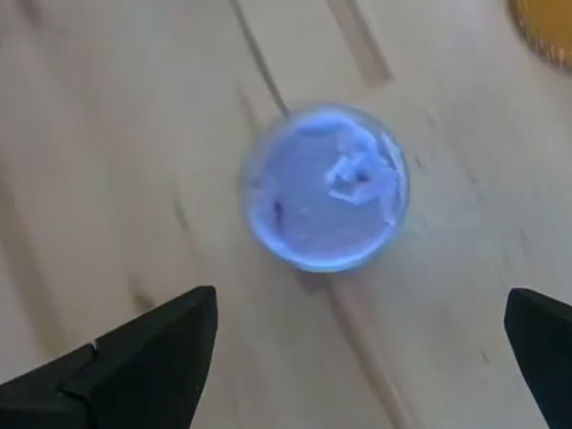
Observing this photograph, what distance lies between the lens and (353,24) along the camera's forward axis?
19.2cm

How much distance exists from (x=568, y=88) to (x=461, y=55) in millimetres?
44

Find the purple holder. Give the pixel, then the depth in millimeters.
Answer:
[325, 188], 150 millimeters

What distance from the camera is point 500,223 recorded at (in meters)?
0.171

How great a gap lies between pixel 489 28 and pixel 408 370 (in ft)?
0.462

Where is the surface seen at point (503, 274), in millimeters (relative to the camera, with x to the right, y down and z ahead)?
(83, 23, 168)

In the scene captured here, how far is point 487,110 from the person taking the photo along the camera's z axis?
0.178m

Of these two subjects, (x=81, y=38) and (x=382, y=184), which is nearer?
(x=382, y=184)

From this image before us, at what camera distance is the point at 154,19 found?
0.684 ft

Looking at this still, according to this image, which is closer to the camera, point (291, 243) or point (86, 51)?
point (291, 243)

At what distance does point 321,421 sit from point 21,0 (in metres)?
0.228

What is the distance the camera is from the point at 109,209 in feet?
0.652

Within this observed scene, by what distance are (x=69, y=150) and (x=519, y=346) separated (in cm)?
19.0

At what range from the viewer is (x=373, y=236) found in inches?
5.70

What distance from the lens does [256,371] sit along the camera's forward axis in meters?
0.179

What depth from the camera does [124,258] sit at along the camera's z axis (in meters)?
0.195

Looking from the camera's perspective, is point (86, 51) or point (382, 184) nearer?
point (382, 184)

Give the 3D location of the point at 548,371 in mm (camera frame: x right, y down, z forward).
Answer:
(52, 31, 85)
